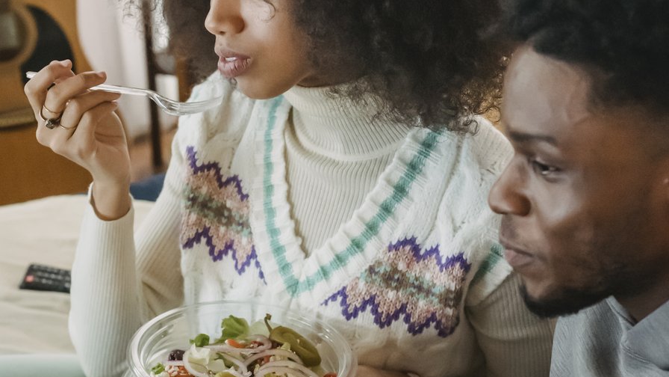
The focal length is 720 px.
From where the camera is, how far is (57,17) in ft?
7.85

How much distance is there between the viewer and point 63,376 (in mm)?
1006

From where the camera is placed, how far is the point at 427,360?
2.93 feet

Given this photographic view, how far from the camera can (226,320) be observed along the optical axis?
32.7 inches

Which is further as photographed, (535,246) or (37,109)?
(37,109)

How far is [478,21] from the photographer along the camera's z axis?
0.78 m

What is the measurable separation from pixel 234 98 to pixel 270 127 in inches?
3.2

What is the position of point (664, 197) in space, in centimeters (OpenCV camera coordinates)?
(22, 1, 47)

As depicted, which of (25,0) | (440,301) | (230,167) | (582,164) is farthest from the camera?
(25,0)

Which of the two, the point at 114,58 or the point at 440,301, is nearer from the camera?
the point at 440,301

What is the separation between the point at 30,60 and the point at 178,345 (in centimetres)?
177

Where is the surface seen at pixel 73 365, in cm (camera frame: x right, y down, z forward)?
(-37, 25, 103)

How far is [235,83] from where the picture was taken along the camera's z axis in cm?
102

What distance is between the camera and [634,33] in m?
0.44

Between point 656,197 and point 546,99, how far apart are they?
96mm

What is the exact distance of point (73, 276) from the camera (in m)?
1.00

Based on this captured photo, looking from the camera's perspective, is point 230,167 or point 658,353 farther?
point 230,167

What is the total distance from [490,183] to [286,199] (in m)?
0.28

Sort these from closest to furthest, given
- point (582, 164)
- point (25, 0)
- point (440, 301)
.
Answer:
point (582, 164) → point (440, 301) → point (25, 0)

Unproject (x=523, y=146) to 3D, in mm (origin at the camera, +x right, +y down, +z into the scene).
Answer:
(134, -29, 510)

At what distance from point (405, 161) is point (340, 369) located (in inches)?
10.8

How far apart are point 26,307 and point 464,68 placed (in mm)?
951

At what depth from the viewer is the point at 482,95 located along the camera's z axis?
834mm
